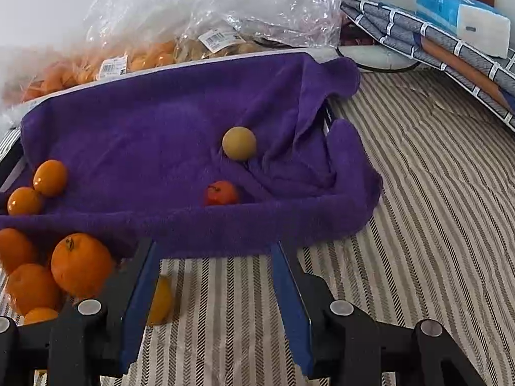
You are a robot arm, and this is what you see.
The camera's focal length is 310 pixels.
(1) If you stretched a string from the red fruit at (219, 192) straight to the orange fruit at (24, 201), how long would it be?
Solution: approx. 6.7 inches
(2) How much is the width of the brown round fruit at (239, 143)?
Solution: approx. 1.0 inches
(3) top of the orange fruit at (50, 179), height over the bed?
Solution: approx. 1.3 inches
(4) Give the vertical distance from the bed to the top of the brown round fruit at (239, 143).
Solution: approx. 1.2 inches
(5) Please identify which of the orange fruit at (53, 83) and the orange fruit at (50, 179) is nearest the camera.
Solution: the orange fruit at (50, 179)
